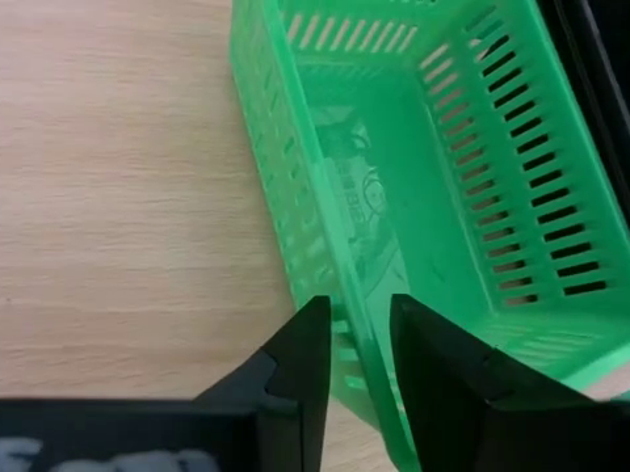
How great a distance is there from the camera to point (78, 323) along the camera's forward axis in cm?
11.9

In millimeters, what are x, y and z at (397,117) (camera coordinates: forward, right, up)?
(183, 35, 51)

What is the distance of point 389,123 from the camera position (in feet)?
0.591

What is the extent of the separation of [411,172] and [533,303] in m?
0.072

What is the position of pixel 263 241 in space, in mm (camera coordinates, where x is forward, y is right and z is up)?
(151, -18, -2)

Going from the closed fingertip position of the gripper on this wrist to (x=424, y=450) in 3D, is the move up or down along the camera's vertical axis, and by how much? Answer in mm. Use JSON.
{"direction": "down", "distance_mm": 22}

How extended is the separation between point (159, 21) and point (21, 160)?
0.072m

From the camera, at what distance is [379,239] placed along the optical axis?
16.6 centimetres

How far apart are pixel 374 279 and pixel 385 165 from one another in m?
0.048

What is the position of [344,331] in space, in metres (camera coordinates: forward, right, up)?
(0.102, 0.007, -0.023)

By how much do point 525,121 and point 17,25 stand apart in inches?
6.95

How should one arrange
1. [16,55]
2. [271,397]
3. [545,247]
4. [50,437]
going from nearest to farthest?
[50,437] < [271,397] < [16,55] < [545,247]

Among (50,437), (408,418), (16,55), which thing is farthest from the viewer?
(16,55)

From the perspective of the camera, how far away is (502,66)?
0.160 meters

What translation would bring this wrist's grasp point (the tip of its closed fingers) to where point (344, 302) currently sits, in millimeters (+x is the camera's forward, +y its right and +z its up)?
(-11, -5, 4)

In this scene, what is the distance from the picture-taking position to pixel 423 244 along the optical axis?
0.570ft

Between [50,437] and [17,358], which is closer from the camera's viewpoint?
[50,437]

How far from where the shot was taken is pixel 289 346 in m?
0.074

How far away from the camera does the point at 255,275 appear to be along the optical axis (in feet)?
0.480

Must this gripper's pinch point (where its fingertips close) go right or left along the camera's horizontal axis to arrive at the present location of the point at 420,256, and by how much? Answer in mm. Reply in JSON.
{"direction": "right", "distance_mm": 31}

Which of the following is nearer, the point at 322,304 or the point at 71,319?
the point at 322,304

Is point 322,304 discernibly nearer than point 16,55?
Yes

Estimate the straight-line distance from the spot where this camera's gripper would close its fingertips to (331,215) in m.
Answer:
0.026

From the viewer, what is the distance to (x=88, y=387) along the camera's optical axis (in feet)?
0.381

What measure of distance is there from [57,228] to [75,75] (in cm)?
5.3

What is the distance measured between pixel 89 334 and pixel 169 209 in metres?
0.045

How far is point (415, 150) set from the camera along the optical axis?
183 millimetres
